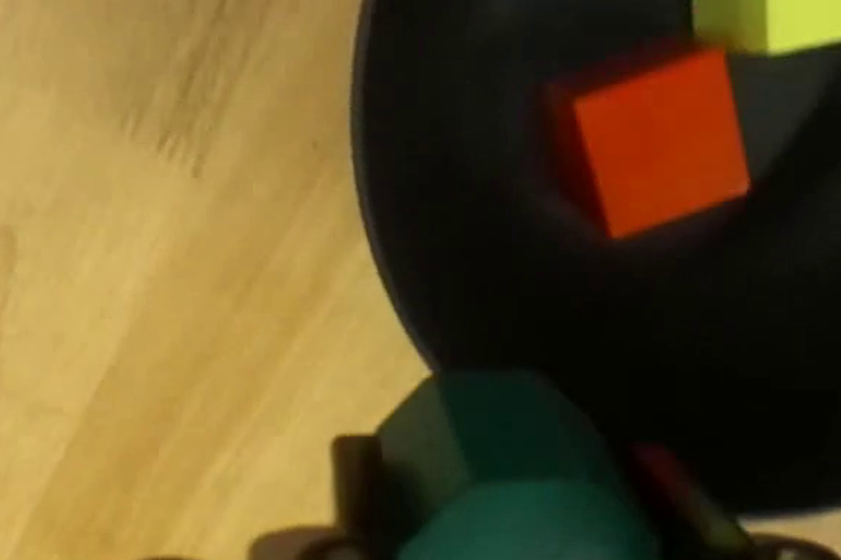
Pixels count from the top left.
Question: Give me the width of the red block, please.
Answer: 3.9 centimetres

